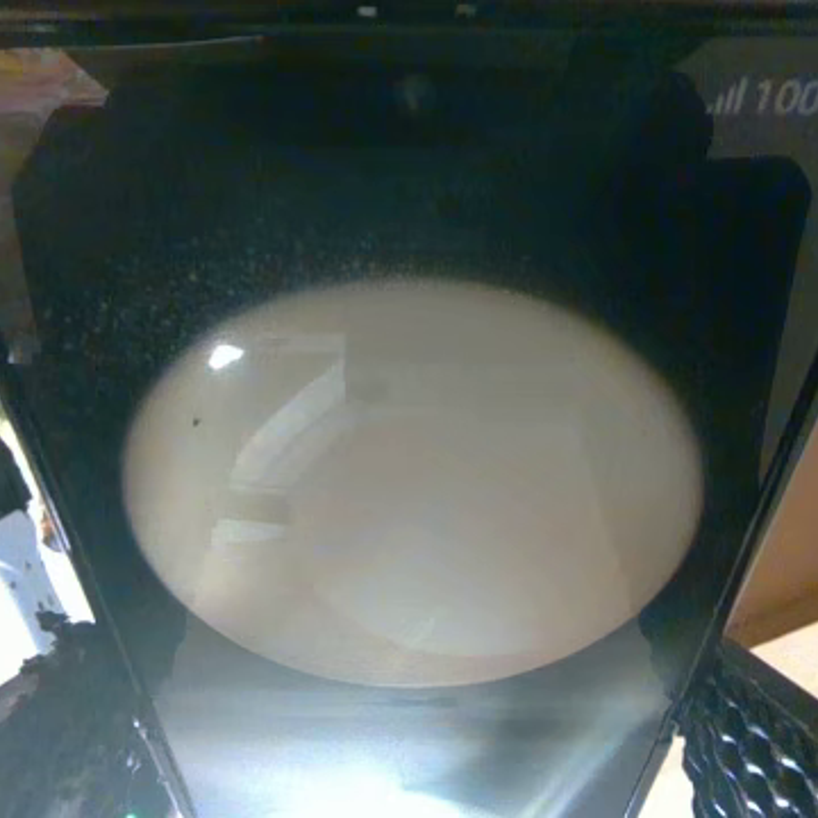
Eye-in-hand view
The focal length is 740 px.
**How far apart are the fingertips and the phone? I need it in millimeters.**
roughly 57 mm

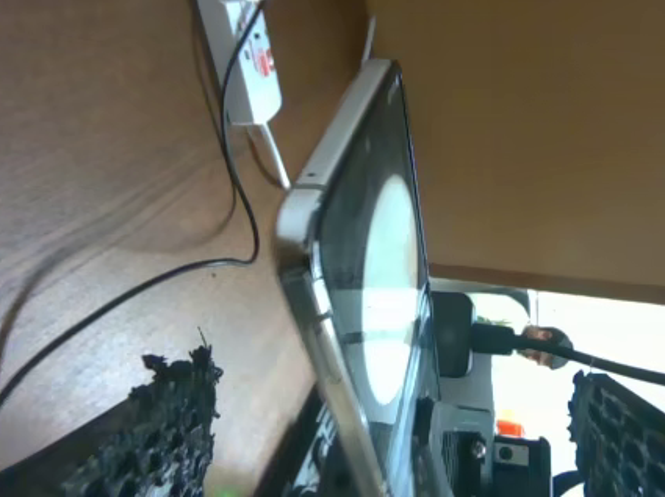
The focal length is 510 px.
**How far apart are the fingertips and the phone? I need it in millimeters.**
roughly 29 mm

